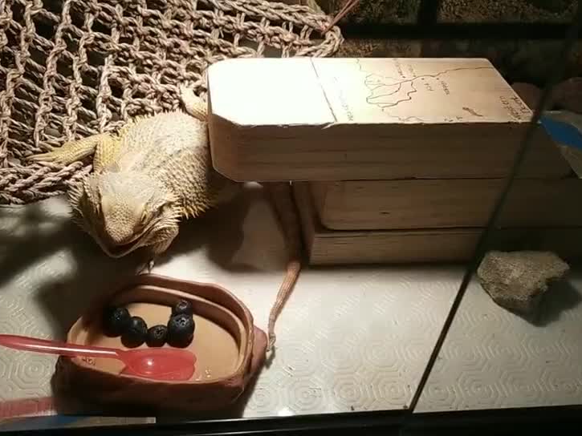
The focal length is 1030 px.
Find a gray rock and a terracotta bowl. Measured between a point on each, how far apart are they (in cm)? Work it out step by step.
Gray rock: at (519, 277), depth ≈ 66.5 cm
Terracotta bowl: at (209, 345), depth ≈ 72.5 cm
Gap in the image plane ≈ 20.7 cm
Depth gap = 72.5 - 66.5 = 6.0 cm
Distance = √(gap in the image plane² + depth gap²) = √(20.7² + 6.0²) = 21.6 cm
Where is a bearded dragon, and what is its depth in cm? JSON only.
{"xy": [161, 186], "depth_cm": 76.6}
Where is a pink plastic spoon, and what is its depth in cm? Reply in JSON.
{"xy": [128, 357], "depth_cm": 70.2}
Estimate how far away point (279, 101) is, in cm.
72.8
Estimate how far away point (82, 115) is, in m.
0.818
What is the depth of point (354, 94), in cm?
73.8
